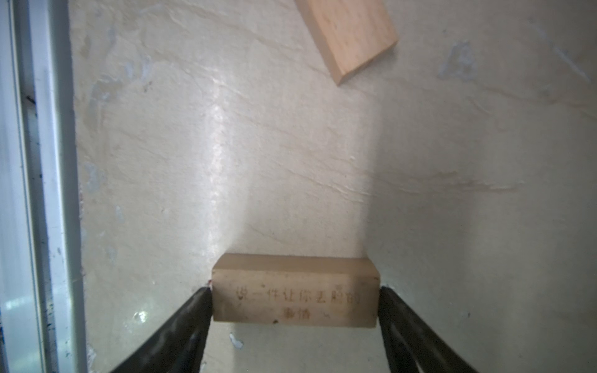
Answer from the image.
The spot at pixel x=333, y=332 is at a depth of 112 mm.
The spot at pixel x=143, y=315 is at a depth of 112 mm.
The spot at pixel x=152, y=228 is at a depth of 106 mm.
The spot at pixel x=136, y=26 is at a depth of 94 mm.
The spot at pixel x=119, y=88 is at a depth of 97 mm.
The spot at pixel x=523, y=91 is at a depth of 95 mm.
